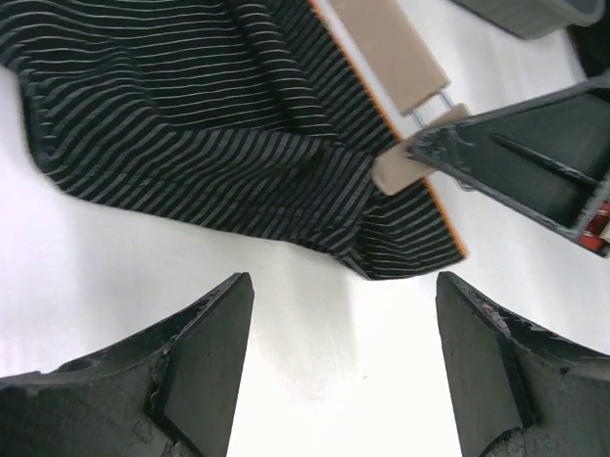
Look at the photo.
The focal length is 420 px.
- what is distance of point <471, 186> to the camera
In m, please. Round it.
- About 0.18 meters.
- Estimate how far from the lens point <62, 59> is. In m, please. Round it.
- About 0.20 meters.
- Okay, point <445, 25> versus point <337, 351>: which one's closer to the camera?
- Point <337, 351>.
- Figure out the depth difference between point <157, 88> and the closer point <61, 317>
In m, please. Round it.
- About 0.03 meters.
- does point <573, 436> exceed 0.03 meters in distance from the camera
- Yes.
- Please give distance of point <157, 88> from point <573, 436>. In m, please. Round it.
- About 0.22 meters.
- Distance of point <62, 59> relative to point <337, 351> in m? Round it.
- About 0.20 meters.
